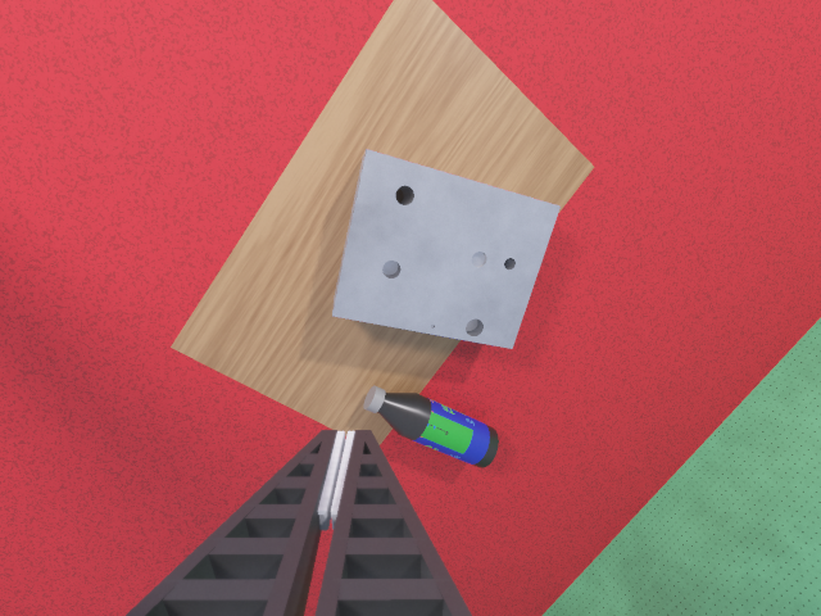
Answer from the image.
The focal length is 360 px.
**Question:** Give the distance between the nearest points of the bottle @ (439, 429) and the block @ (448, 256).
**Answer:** 0.089 metres

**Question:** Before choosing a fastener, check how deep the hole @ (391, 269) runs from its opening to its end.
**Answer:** 0.018 metres

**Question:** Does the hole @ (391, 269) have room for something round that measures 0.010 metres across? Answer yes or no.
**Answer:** yes

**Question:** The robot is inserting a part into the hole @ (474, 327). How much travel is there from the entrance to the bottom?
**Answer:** 0.017 metres

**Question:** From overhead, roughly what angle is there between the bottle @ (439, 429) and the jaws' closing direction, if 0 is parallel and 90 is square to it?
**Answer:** 30 degrees

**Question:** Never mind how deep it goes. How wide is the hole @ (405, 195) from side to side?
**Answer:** 0.018 metres

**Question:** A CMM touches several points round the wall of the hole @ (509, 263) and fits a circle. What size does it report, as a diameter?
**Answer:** 0.012 metres

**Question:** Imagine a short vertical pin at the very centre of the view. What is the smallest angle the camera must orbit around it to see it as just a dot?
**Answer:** 19 degrees

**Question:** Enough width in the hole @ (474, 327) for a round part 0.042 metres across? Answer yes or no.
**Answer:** no

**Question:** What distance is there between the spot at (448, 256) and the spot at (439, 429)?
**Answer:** 0.211 metres

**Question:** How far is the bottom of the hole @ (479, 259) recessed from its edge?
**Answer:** 0.006 metres

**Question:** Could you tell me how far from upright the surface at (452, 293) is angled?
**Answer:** 90 degrees

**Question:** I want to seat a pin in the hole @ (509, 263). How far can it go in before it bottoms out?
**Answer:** 0.018 metres

